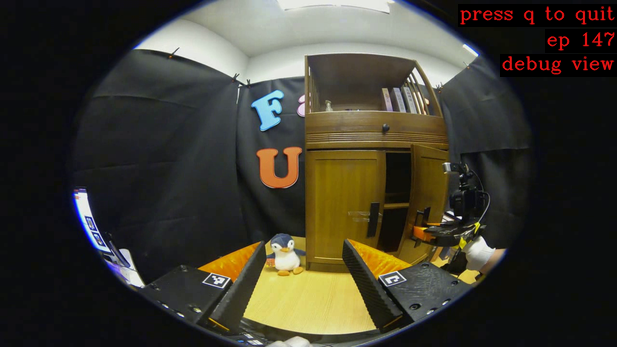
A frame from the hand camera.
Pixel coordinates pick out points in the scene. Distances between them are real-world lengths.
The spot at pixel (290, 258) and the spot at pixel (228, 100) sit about 44.3in from each other.
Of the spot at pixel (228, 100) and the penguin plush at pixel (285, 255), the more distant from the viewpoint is the spot at pixel (228, 100).
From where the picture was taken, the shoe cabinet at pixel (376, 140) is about 17.9in away.
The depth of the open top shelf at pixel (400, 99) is 22.7in.
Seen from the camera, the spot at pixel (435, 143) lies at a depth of 15.5in.
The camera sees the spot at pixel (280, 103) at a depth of 37.4in.
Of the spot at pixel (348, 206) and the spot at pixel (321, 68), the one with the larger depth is the spot at pixel (321, 68).
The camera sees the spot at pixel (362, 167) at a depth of 18.7in.
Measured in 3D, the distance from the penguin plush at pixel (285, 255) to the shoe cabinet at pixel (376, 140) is 23.3in.
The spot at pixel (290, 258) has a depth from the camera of 21.6in.
